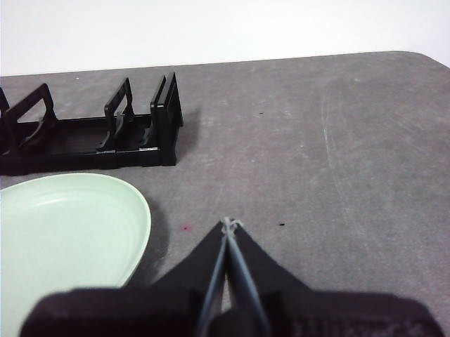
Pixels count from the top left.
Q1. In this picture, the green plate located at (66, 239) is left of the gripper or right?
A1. Left

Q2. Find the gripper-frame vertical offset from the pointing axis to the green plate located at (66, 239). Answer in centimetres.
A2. 9.4 centimeters down

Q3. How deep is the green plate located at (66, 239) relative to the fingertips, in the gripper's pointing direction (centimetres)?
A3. About 13.1 centimeters

